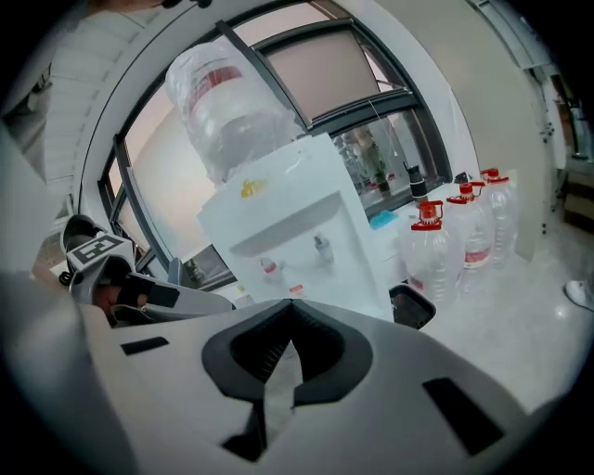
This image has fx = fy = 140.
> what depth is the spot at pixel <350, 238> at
Approximately 26.7 cm.
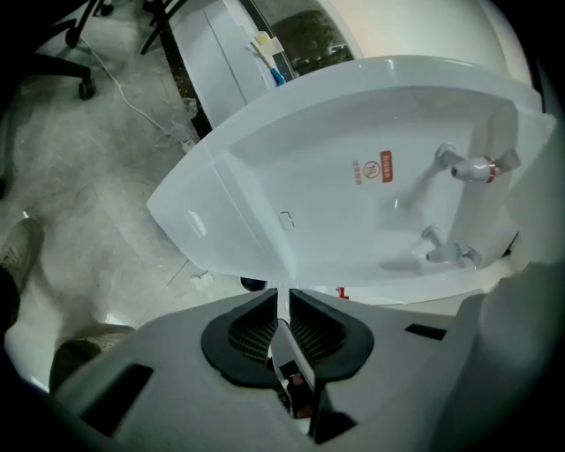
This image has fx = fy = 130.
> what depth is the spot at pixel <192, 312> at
Approximately 6.5 cm.
